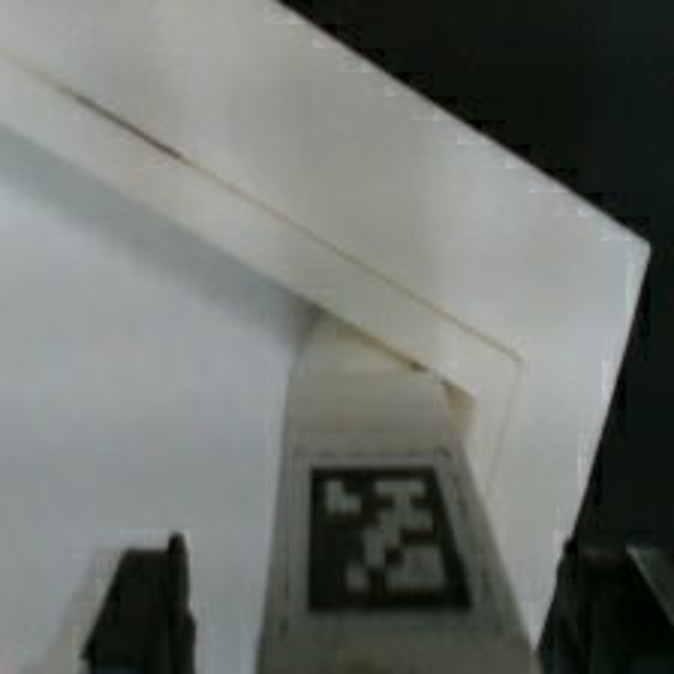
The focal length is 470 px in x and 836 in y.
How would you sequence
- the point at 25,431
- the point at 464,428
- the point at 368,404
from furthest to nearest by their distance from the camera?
the point at 25,431
the point at 464,428
the point at 368,404

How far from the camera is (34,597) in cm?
13.2

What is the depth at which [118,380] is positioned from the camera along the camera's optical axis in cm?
12.3

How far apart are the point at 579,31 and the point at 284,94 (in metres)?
0.073

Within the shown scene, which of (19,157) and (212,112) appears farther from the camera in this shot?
(19,157)

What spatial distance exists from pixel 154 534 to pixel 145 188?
0.209ft

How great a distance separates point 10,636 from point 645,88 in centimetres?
18.7

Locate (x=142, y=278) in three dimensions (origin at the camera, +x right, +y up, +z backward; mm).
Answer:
(-49, 7, -118)

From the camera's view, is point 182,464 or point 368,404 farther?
point 182,464

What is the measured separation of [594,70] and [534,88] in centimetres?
1.5

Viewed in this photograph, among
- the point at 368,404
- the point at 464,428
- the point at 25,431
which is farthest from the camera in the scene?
the point at 25,431

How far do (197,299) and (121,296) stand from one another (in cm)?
1.8

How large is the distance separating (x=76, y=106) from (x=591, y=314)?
102 mm

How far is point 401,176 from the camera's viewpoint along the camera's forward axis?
9.1cm

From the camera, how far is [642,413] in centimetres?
13.0

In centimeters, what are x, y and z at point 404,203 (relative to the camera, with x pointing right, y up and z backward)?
(1.2, 1.4, -9.2)

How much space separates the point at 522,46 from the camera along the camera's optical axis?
0.371 feet

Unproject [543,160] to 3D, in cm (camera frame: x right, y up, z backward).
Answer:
(5.0, 2.4, -11.8)

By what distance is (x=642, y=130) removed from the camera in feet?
0.385

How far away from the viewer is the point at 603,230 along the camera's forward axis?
3.75 inches

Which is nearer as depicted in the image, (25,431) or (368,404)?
(368,404)

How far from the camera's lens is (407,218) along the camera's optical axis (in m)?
0.093

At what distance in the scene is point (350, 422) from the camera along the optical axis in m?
0.076
